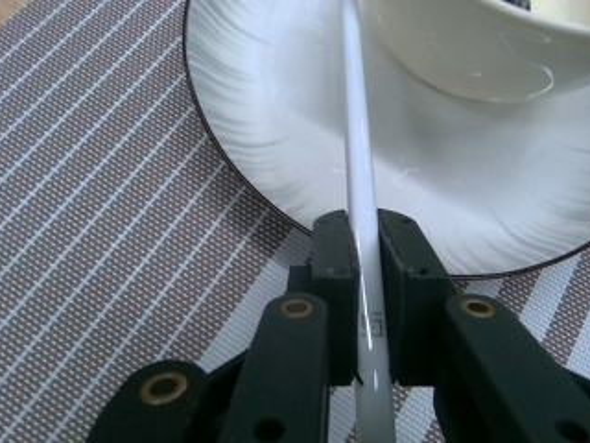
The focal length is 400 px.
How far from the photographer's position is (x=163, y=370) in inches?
2.44

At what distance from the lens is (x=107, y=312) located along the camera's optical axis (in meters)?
0.145

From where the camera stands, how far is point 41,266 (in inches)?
5.87

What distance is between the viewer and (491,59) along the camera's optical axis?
0.364 ft

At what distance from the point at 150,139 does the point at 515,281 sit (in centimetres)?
15.3

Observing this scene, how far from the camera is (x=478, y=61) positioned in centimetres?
11.4

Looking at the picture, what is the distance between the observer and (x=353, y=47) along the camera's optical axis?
145mm

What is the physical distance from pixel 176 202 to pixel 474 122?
4.84 inches

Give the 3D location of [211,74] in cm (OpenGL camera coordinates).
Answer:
(-2.9, 5.2, -14.3)

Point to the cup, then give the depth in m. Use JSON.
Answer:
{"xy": [526, 47], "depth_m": 0.100}

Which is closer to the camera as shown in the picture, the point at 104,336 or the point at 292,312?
the point at 292,312

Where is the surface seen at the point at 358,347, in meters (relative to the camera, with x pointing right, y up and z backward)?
(0.013, -0.026, -0.083)

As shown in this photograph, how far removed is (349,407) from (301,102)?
4.43 inches

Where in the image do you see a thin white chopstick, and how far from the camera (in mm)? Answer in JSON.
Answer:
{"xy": [358, 139], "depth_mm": 124}

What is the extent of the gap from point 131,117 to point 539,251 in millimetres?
159

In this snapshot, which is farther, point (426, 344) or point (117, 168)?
point (117, 168)

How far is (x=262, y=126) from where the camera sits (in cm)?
15.2

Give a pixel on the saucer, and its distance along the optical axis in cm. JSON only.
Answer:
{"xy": [240, 111], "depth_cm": 14.9}

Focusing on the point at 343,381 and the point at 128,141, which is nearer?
the point at 343,381

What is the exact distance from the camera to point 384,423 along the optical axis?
0.075m
